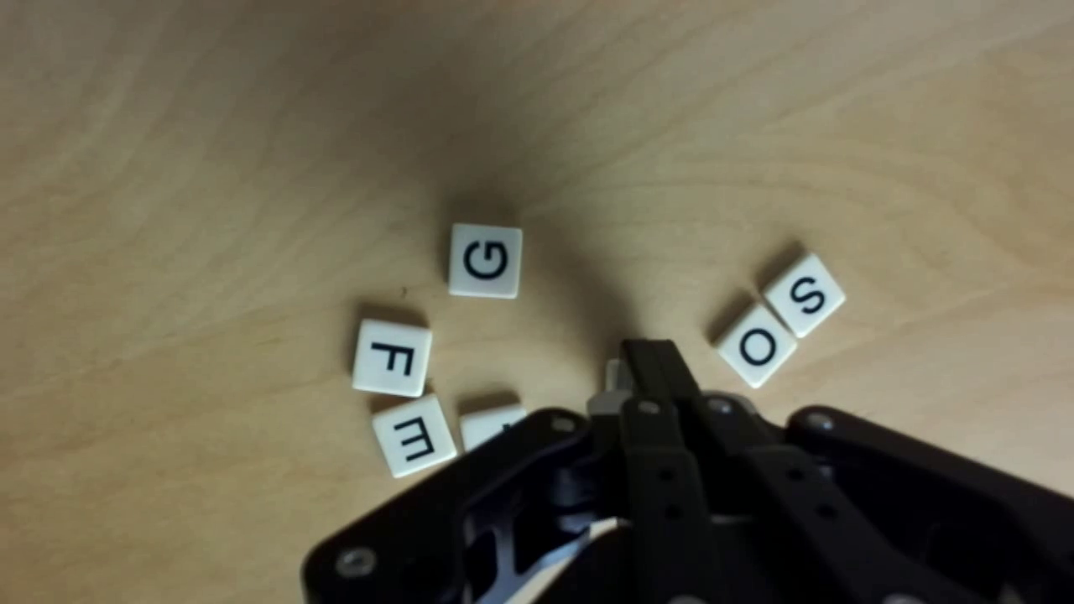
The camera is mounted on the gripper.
Q1. For a two-finger grasp, how wide is the white tile located at (803,294) (m)? Reply in plain English.
A1. 0.019 m or so.

Q2. Need depth of the white tile located at (803,294) from the camera. I need it in m. Reply in plain English.
A2. The depth is 0.175 m.

